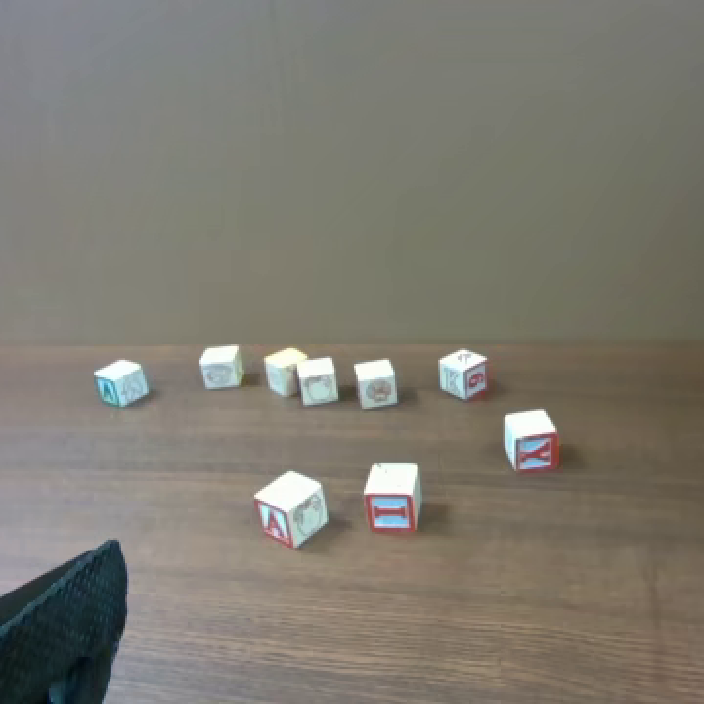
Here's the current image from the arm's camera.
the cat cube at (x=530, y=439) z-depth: 42.0 cm
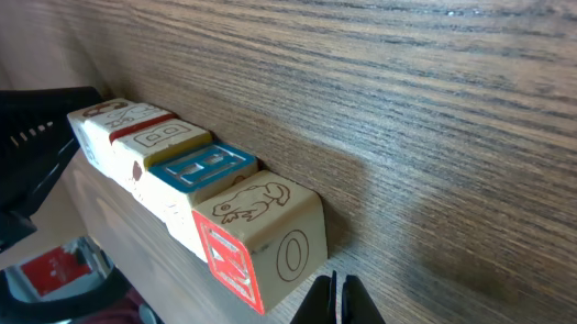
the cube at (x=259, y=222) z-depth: 10.5 cm
